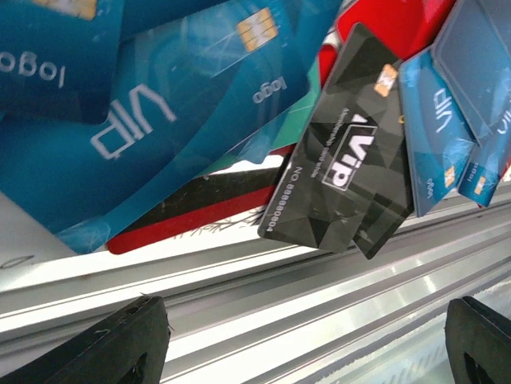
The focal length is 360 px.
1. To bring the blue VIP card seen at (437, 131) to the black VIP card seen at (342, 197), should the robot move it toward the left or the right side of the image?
left
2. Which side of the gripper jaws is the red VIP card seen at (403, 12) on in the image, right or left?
right
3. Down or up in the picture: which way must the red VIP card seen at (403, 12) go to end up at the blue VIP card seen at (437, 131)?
down
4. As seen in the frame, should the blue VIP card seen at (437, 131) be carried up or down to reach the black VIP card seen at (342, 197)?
down
